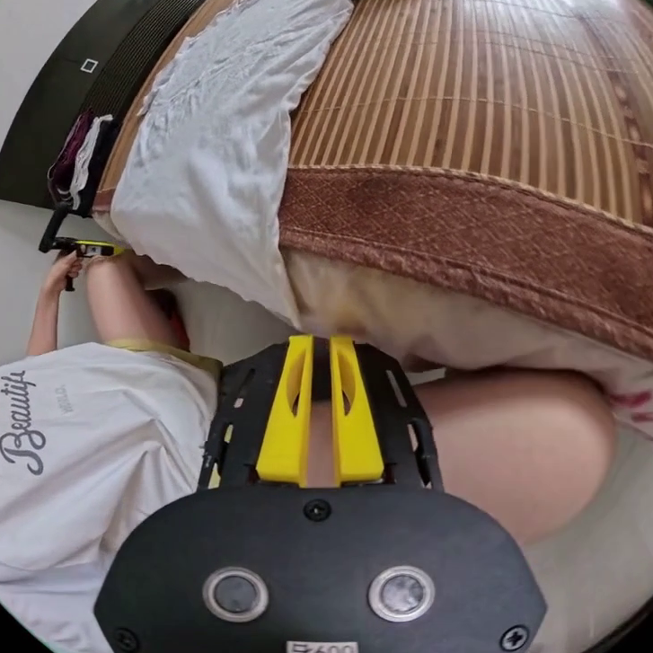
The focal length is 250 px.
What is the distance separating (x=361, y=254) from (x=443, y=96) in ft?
0.375

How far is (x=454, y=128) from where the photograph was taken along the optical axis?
10.3 cm

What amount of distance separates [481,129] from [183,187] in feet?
0.984

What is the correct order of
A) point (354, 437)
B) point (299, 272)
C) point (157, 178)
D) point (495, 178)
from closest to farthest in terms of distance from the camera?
point (354, 437) → point (495, 178) → point (299, 272) → point (157, 178)

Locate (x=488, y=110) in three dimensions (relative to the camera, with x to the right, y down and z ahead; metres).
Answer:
(0.092, -0.117, 0.091)

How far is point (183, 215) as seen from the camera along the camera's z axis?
0.238m

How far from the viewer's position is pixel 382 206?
128mm

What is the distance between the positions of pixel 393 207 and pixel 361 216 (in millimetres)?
20

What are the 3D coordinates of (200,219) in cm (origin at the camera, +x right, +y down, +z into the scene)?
(-12.5, -10.5, 22.0)

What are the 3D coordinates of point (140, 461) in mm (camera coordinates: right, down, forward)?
(-216, 163, 229)

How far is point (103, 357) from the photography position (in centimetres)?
30.3

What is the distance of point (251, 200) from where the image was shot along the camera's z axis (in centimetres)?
18.3

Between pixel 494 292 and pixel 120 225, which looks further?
pixel 120 225

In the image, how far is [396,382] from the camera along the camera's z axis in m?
0.087

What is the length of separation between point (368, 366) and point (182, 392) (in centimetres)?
32.3

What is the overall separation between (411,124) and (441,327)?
119 mm

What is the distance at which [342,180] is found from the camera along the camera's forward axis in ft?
0.468

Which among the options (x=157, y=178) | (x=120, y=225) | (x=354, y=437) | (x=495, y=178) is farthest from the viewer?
(x=120, y=225)

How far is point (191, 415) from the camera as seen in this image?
30.1 cm

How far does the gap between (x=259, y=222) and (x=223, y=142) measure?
0.440 ft

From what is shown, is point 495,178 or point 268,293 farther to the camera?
point 268,293

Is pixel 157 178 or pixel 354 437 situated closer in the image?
pixel 354 437

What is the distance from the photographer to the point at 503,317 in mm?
101
